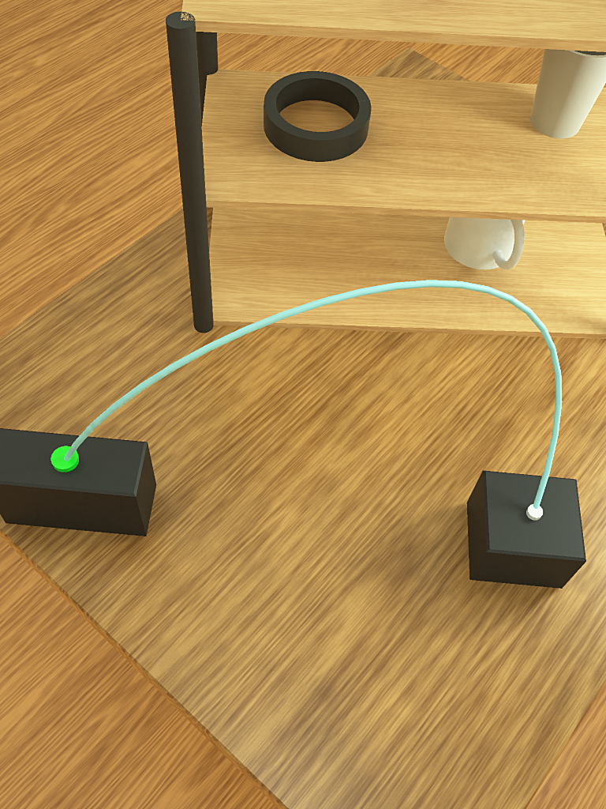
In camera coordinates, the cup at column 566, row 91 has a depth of 722mm.
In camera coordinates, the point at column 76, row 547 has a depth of 704mm.
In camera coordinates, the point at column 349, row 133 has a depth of 720mm.
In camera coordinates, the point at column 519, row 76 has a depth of 2208mm.
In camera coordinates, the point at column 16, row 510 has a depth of 686mm.
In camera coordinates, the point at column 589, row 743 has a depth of 1280mm.
